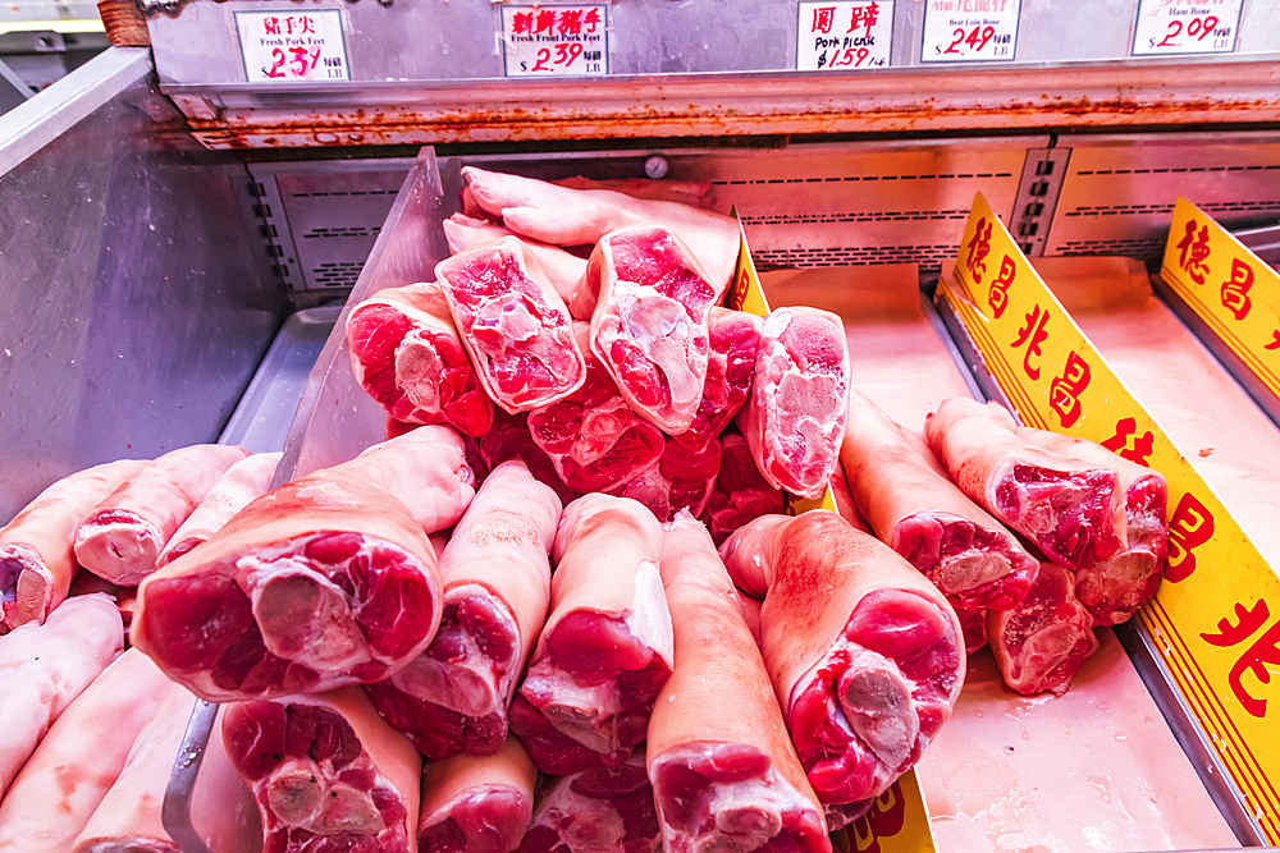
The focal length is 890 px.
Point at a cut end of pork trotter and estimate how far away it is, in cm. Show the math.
Pixel: (798, 399)
Edges: (792, 491), (803, 307)
Size in the image = √((803 − 792)² + (491 − 307)²) = 184 px
Physical size ≈ 11.9 cm
Depth = focal length × physical size / size in the image = 890 × 11.9 / 184 = 57.6 cm
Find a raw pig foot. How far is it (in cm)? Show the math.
Pixel: (296, 614)
Edges: (152, 637), (432, 594)
Size in the image = √((432 − 152)² + (637 − 594)²) = 283 px
Physical size ≈ 12.0 cm
Depth = focal length × physical size / size in the image = 890 × 12.0 / 283 = 37.7 cm
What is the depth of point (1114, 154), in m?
0.829
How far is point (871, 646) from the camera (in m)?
0.438
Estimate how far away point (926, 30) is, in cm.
67.9
